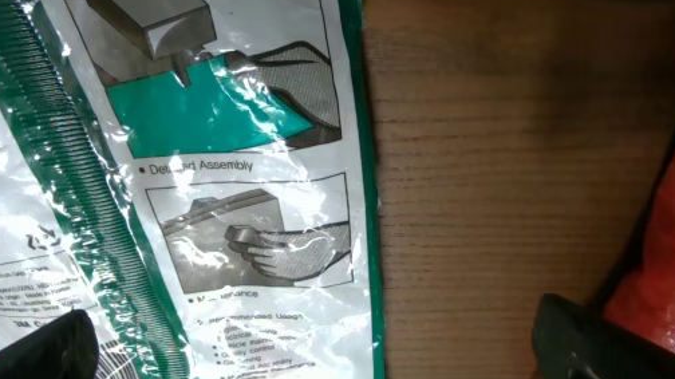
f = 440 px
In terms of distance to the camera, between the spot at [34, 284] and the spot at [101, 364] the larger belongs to the spot at [101, 364].
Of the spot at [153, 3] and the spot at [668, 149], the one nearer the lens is the spot at [153, 3].
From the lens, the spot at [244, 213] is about 111 millimetres away.
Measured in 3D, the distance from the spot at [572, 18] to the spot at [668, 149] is 52 millimetres.
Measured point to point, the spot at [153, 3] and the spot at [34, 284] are 91 millimetres apart.
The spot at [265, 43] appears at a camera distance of 87 millimetres.
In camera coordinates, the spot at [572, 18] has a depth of 105 millimetres.
